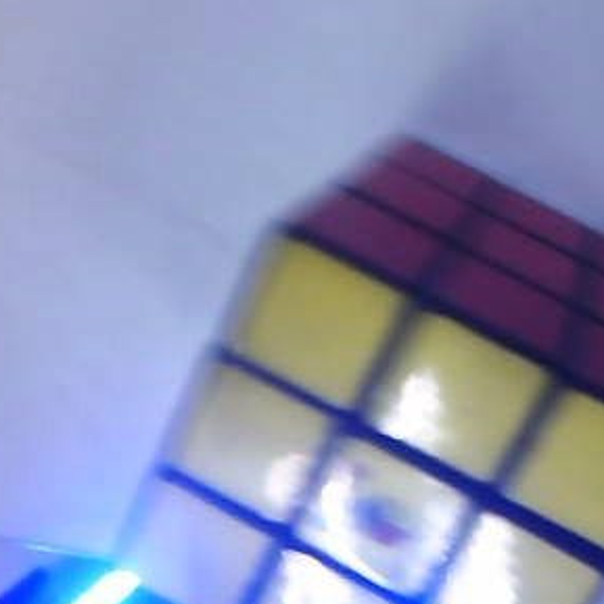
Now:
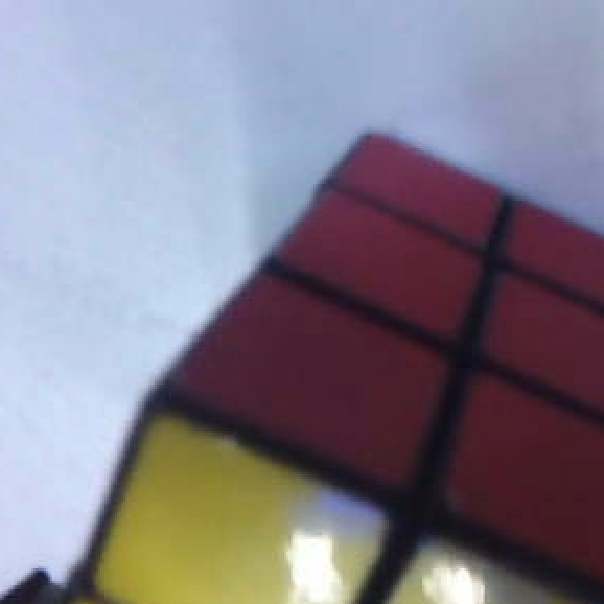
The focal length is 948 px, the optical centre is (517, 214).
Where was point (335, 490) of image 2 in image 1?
[305, 245]
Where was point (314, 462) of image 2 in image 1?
[294, 229]
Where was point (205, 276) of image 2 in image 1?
[224, 190]
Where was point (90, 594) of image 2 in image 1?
on the gripper
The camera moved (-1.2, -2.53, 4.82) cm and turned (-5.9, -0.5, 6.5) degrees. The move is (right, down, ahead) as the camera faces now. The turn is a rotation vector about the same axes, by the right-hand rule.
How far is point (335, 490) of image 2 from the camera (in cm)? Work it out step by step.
Same point in image 1: (305, 245)
Lens distortion: small
Without the rotation = (305, 245) rotated by (5.9, 0.5, -6.5) degrees = (313, 171)
Parallax in y = 171 - 490 = -319 px
Pixels from centre = 171 - 214 = -43 px
Depth = (focal length * move down - pixels from centre * move ahead) / parallax = (948 * (-2.53) - (-43) * 4.82) / (-319) = (-2398.44 - (-207.26)) / (-319) = -2191.18 / (-319) = 6.9 cm
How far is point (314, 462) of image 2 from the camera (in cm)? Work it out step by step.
Same point in image 1: (294, 229)
Lens distortion: small
Without the rotation = (294, 229) rotated by (5.9, 0.5, -6.5) degrees = (300, 156)
Parallax in y = 156 - 462 = -306 px
Pixels from centre = 156 - 214 = -58 px
Depth = (focal length * move down - pixels from centre * move ahead) / parallax = (948 * (-2.53) - (-58) * 4.82) / (-306) = (-2398.44 - (-279.56)) / (-306) = -2118.88 / (-306) = 6.9 cm
